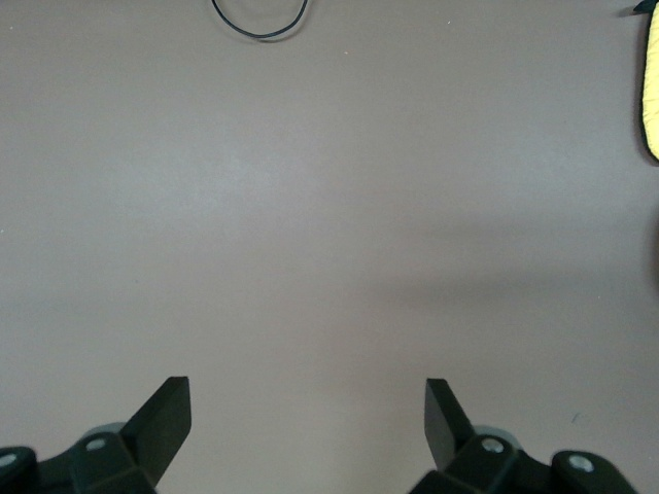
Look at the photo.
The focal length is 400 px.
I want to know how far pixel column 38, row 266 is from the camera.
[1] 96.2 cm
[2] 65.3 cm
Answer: 2
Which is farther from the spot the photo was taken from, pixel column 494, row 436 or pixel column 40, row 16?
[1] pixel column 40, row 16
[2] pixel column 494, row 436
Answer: 1
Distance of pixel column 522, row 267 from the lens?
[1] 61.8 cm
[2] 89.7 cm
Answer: 1
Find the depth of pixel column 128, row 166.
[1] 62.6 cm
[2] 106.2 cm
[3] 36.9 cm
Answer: 1
